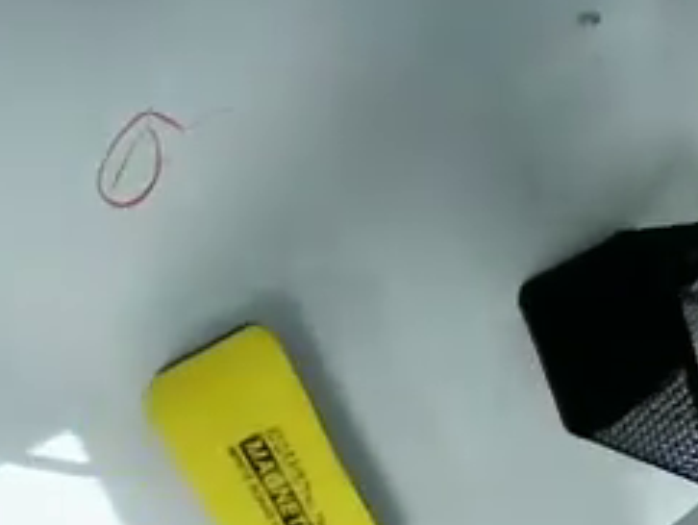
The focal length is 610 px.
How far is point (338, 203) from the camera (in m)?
0.222
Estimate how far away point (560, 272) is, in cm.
22.7
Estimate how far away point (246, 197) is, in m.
0.217
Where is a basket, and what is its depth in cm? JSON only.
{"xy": [685, 341], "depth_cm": 14.2}
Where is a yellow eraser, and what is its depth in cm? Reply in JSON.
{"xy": [229, 408], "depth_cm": 19.7}
